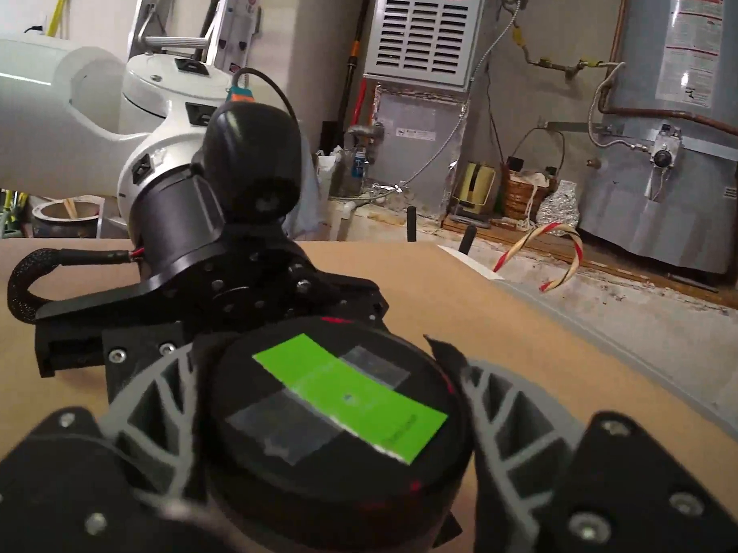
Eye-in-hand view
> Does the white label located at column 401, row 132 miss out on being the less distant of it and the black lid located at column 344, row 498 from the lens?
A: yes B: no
A
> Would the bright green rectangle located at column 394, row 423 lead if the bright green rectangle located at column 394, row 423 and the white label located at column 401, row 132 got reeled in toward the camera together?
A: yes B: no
A
